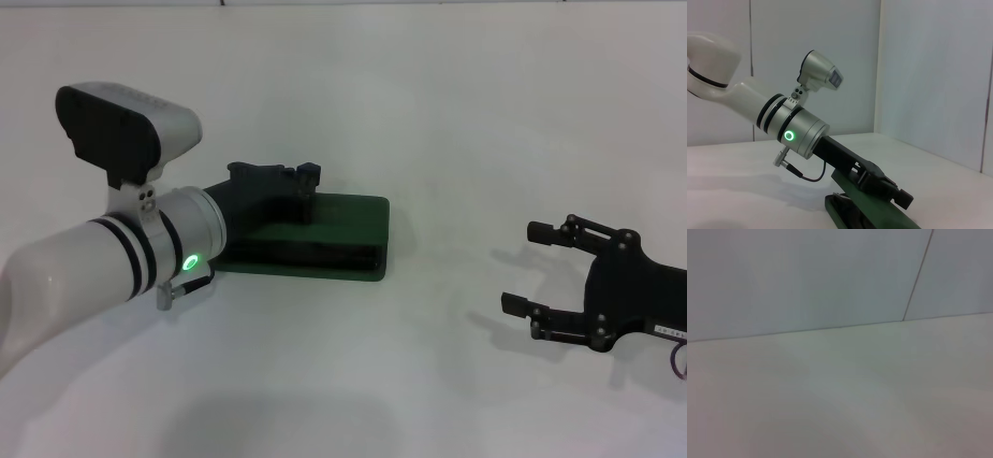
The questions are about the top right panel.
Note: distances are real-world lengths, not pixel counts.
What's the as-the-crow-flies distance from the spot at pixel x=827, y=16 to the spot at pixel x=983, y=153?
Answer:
Around 20.4 in
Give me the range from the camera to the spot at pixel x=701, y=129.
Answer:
Around 28.5 in
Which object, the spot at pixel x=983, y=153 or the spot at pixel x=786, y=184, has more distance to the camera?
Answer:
The spot at pixel x=983, y=153
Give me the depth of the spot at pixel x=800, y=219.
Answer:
Around 16.3 in
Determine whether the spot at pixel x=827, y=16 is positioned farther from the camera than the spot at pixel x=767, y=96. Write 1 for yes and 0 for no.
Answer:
1
